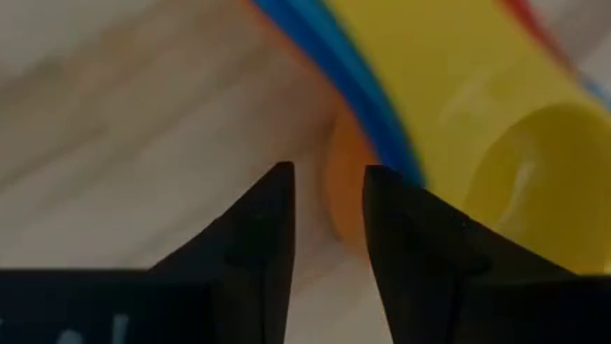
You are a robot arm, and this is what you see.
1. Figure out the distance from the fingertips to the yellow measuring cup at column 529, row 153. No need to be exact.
7 centimetres
